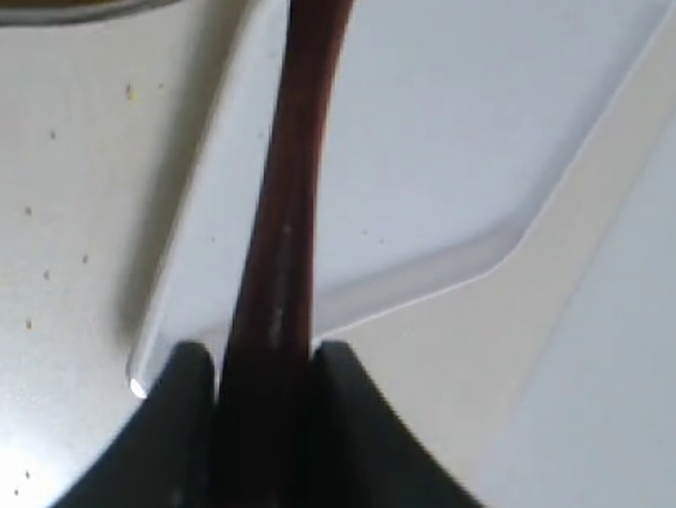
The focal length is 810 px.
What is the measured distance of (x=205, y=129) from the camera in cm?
23.5

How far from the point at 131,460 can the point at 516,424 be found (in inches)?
29.07

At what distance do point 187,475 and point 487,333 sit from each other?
515 millimetres

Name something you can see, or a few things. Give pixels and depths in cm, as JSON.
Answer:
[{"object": "wooden spoon", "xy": [299, 155], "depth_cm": 10.4}, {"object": "tray", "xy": [483, 73], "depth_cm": 33.2}]

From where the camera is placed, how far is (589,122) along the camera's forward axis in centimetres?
42.9

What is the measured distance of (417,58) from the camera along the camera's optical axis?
11.51 inches

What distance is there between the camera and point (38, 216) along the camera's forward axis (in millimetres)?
222

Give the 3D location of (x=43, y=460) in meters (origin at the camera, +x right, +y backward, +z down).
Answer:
(-0.112, -0.310, 0.079)

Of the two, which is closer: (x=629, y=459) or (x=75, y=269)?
(x=75, y=269)

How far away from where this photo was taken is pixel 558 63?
1.214 ft

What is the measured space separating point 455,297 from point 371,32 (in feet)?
0.839

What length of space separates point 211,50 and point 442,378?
1.321 feet

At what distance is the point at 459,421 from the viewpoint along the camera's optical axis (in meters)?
0.696

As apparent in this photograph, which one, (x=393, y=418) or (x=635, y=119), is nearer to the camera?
(x=393, y=418)

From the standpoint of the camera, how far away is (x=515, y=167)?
1.372ft

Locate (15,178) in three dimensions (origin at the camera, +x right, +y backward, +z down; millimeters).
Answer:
(-85, -207, -19)

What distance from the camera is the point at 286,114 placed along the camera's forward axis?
10.5cm
